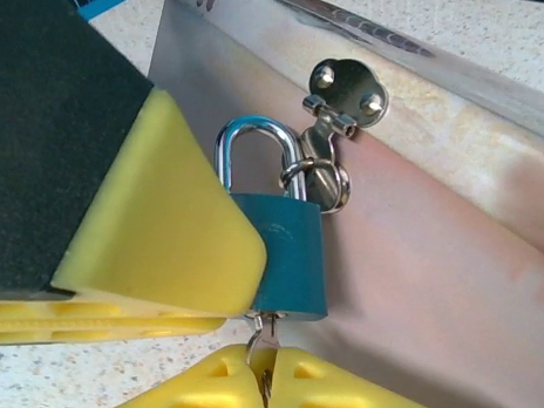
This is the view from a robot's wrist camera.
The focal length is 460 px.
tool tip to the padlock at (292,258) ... 24 millimetres.
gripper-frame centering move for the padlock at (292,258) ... Right: 5 millimetres, up: 22 millimetres.
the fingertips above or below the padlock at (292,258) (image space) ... Below.
